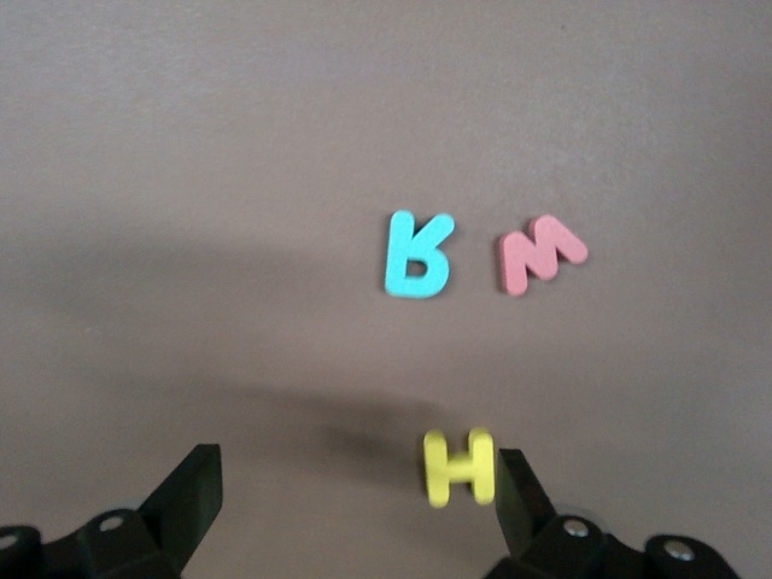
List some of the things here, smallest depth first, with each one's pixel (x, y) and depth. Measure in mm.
- blue foam letter: [405, 245], 188 mm
- pink letter M: [519, 253], 189 mm
- yellow letter H: [475, 468], 204 mm

